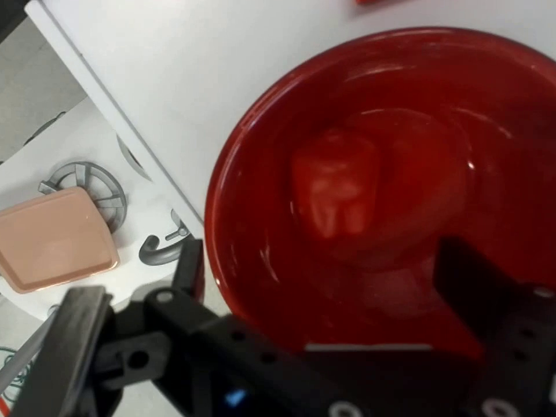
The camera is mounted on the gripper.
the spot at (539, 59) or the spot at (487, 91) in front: spot at (539, 59)
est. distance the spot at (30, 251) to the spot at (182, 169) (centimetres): 58.7
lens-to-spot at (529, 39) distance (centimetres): 19.2
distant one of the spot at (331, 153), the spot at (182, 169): spot at (182, 169)
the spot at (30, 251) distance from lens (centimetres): 67.7
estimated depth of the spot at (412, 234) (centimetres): 21.9
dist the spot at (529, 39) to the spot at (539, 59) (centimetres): 5.7
